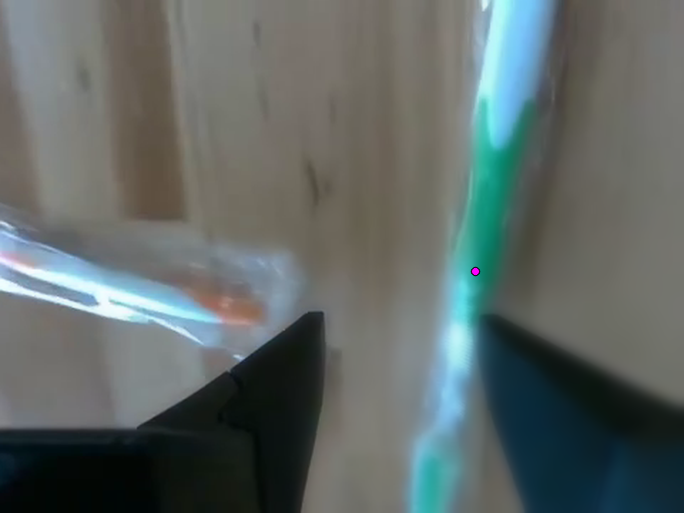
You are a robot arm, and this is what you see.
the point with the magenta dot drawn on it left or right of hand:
right
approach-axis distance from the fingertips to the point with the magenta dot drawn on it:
2.3 cm
